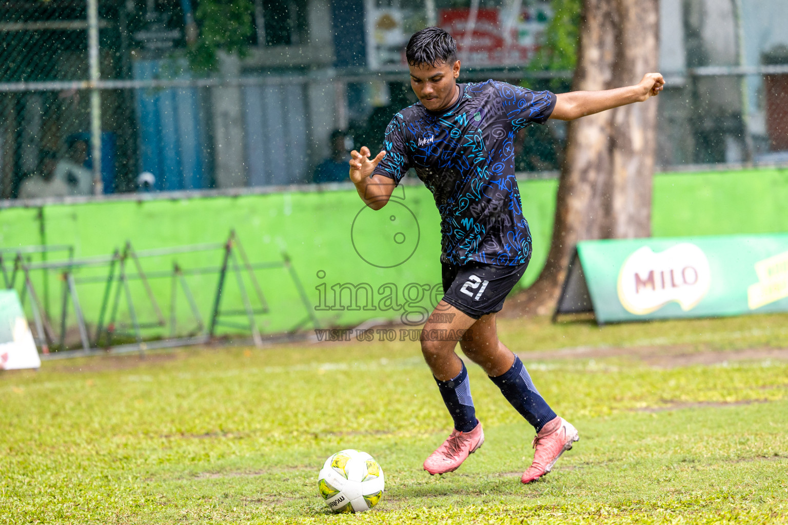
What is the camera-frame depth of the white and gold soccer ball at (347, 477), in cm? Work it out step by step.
Edges: (317, 479), (384, 479)
Actual span across the line of sight ~ 30.9 cm
Apparent span = 384 - 317 = 67 px
Focal length ~ 1590 px
Depth = focal length * actual span / apparent span = 1590 * 30.9 / 67 = 733.3 cm
